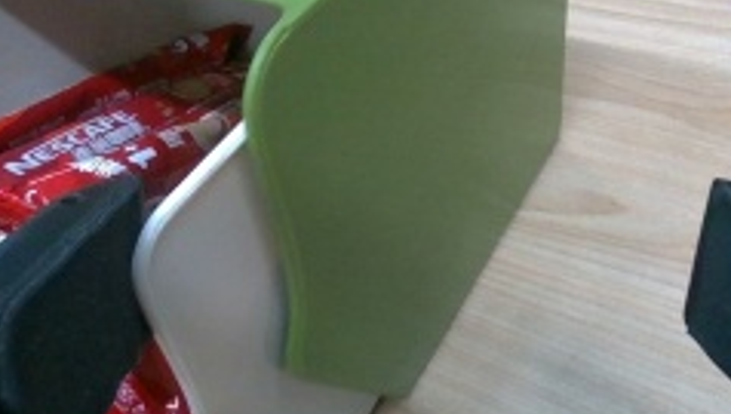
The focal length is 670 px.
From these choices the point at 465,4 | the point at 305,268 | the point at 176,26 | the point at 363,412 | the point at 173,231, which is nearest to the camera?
the point at 173,231

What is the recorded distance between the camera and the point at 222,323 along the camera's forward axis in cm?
9.9

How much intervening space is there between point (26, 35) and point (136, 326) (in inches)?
5.70

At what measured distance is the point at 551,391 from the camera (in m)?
0.187

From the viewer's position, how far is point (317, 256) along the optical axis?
0.124 meters

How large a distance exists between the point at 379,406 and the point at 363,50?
114 mm

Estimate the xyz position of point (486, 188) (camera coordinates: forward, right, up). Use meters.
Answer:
(0.195, 0.035, 0.005)

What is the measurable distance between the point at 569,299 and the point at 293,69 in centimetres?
13.7

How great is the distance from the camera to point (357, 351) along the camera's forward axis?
15.2 cm

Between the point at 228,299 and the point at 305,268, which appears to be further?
the point at 305,268

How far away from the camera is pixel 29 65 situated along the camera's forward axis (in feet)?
0.647

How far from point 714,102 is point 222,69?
18.1 centimetres

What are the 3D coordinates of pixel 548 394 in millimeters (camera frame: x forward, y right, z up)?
(187, 50, -52)

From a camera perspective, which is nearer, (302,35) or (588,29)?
(302,35)

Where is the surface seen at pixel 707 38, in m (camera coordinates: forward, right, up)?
(0.276, 0.142, 0.070)

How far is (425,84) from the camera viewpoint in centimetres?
14.1

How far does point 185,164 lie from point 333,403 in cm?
7.0

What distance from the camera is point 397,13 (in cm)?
12.3

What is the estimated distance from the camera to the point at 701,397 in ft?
0.588

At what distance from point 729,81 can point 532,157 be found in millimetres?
94

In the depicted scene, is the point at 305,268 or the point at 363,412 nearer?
the point at 305,268

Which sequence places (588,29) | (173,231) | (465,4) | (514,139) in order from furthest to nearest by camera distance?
(588,29) → (514,139) → (465,4) → (173,231)

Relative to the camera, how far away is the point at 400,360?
0.176 metres
